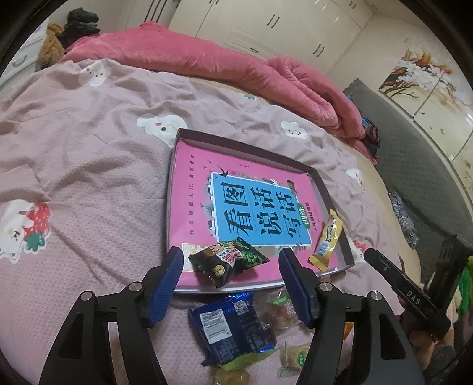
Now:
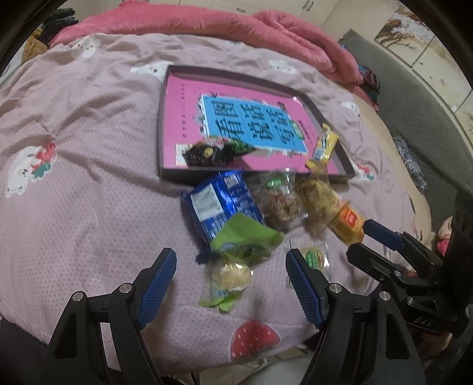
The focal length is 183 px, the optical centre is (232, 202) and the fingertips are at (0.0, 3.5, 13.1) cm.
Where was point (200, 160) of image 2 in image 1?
[210, 278]
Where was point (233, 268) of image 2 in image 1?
[235, 376]
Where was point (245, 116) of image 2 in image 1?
[254, 205]
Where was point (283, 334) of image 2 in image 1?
out of view
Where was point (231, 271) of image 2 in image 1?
[234, 378]
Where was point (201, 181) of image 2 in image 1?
[210, 300]
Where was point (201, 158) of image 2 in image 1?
[211, 276]
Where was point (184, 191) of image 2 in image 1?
[192, 306]
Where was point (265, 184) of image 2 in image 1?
[271, 302]
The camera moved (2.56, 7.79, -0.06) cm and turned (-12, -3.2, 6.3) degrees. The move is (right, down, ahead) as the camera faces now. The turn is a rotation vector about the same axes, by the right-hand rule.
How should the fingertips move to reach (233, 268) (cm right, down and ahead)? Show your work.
Match in image 1: (235, 376)
Lens distortion: too large to triangulate
Depth by eye ≈ 14.1 cm
Right of the camera ≈ 0.0 cm
Down from the camera ≈ 5.3 cm
Offset = (right, down, depth) - fingertips = (0.0, 5.3, 14.1) - (0.0, 3.5, 13.1) = (0.0, 1.8, 1.0) cm
Would the fingertips close on that exact spot? no
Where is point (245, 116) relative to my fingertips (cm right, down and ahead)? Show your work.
Match in image 1: (254, 205)
Lens distortion: too large to triangulate
Depth by eye ≈ 26.6 cm
Right of the camera ≈ 1.9 cm
Down from the camera ≈ -13.6 cm
Offset = (right, down, depth) - fingertips = (1.9, -13.6, 26.6) - (0.0, 3.5, 13.1) = (1.9, -17.1, 13.5) cm
Would the fingertips close on that exact spot? no
